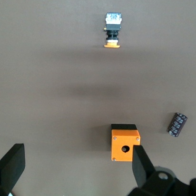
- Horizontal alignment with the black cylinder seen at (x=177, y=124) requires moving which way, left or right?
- Right.
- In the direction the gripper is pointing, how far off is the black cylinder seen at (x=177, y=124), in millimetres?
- 325 mm.
